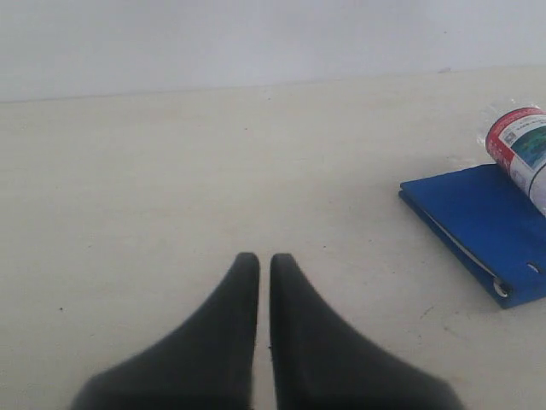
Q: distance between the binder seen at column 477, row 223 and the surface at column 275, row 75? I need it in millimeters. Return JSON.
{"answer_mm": 423}

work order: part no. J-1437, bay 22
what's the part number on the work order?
the part number is J-1437.

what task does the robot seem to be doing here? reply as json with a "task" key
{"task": "unclear, maybe picking up or placing an item on the right side of the table"}

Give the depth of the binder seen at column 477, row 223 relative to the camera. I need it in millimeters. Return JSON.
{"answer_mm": 371}

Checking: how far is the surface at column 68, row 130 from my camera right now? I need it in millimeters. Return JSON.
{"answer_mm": 585}

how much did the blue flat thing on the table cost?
i can't tell its price from a photo.

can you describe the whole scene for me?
a mostly empty, light beige table sits in front of a pale wall, with dark gripper fingers reaching in from the bottom. on the right there's a flat, dark blue item that looks like a book or case, with a red, white and green cylinder in clear plastic resting on it, partly cut off by the edge of the photo.

